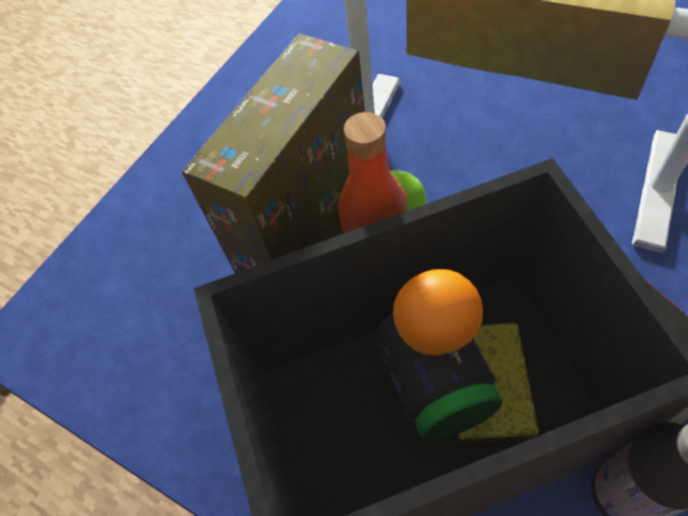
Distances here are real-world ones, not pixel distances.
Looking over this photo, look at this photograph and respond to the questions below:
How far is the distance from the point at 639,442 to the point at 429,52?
0.399 m

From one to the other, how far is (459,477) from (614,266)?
0.188 metres

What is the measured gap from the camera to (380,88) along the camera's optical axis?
754 millimetres

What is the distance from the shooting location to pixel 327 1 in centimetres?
87.9

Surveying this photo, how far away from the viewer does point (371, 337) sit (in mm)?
586

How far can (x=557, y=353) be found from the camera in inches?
21.94

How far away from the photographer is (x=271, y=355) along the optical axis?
21.78 inches

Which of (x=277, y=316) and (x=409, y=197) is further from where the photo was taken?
(x=409, y=197)

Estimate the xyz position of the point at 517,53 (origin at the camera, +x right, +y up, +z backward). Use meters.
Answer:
(0.163, 0.192, -0.549)

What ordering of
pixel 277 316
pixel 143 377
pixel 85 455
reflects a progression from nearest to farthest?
1. pixel 277 316
2. pixel 143 377
3. pixel 85 455

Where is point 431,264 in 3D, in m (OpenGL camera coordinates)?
(0.078, -0.006, -0.520)

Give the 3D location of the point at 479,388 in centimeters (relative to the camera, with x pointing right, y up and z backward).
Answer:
(10.5, -10.1, -45.1)

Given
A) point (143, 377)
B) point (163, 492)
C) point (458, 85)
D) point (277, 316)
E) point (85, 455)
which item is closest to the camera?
point (277, 316)

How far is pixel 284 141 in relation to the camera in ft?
1.512

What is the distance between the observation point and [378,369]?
0.568 m

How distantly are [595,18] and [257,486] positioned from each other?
1.485ft

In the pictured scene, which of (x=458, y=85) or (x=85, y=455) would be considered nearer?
(x=458, y=85)

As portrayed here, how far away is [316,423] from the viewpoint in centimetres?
54.7

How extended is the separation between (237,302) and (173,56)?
1905 mm

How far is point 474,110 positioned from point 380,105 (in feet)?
0.389

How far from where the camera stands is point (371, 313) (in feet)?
1.824

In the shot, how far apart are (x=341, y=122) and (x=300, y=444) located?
0.297 m
